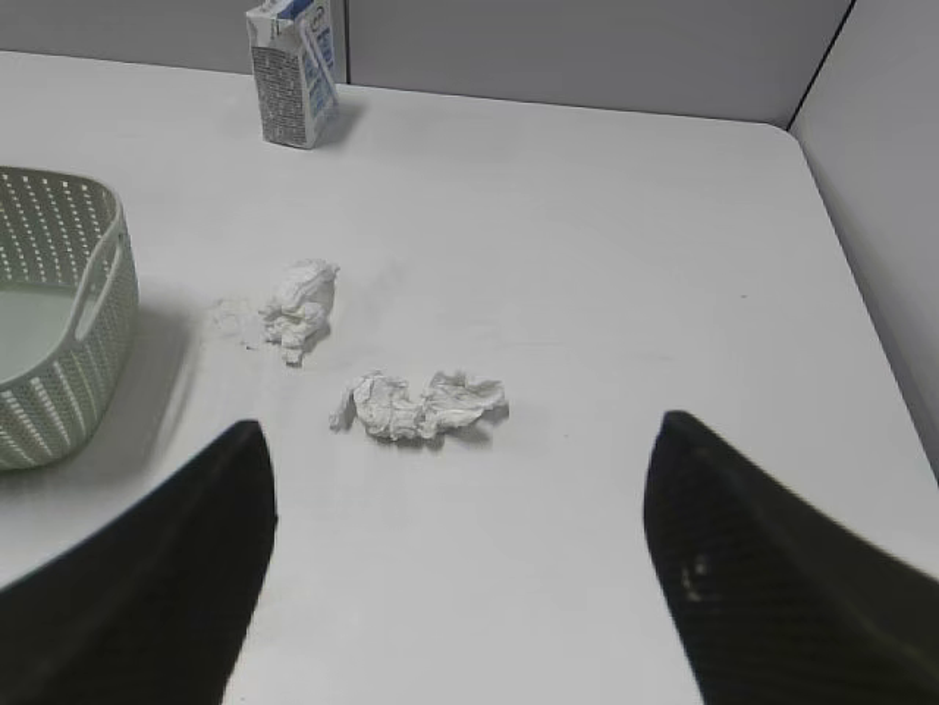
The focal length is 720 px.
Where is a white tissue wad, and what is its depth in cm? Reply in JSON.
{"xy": [455, 400], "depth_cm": 41.4}
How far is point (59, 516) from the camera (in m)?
0.357
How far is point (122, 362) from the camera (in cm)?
39.6
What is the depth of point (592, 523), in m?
0.376
